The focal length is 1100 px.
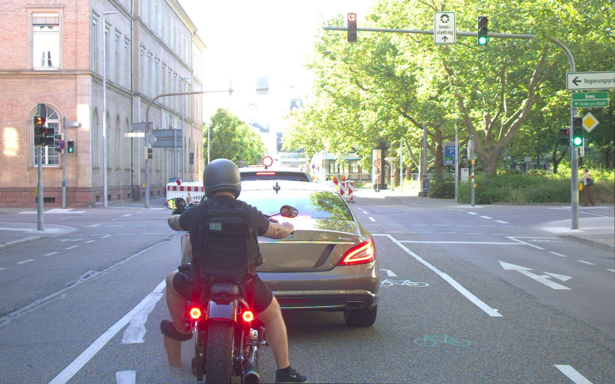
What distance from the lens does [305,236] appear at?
9.69m

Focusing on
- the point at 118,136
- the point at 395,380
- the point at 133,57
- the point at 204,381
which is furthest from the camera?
the point at 133,57

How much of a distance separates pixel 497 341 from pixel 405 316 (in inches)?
71.5

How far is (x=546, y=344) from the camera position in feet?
32.4

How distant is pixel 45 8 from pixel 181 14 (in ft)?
92.8

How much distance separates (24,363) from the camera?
354 inches

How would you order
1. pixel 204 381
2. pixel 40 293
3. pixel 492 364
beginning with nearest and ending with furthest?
pixel 204 381 < pixel 492 364 < pixel 40 293

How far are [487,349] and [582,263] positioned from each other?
34.2 feet

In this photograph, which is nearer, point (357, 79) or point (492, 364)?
point (492, 364)

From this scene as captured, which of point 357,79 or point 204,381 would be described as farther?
point 357,79

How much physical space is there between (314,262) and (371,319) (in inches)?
44.1

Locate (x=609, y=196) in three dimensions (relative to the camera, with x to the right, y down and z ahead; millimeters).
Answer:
(14274, 391, 51563)

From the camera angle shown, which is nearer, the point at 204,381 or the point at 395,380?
the point at 204,381

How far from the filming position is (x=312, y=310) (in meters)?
9.64

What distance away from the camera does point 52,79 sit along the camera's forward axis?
48.3 metres

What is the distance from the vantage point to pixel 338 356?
30.2 ft

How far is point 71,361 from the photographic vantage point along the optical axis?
29.7 feet

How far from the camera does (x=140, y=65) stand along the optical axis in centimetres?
6022

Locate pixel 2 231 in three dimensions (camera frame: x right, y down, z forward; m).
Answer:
(-7.82, 1.12, 28.28)

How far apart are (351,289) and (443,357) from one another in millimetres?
1056

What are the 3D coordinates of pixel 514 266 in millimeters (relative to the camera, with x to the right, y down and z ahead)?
(3531, 1320, 18554)

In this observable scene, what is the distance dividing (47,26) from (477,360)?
4262 centimetres

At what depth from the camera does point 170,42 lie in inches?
2785
